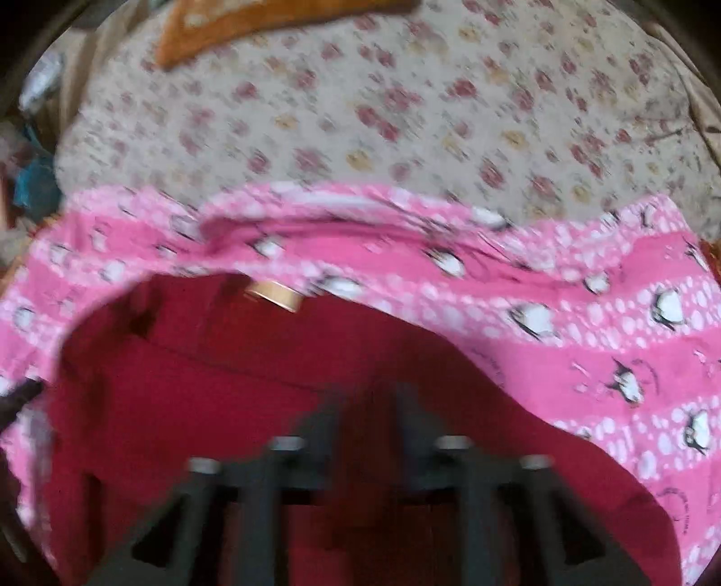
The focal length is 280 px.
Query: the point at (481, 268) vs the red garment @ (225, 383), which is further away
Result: The point at (481, 268)
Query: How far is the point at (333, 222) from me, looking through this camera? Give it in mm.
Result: 254 mm
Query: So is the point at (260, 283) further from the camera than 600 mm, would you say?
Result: No
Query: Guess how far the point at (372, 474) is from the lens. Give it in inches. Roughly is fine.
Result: 6 in
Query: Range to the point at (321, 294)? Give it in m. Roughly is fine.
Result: 0.24 m
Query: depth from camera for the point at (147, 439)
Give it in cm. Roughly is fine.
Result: 15 cm
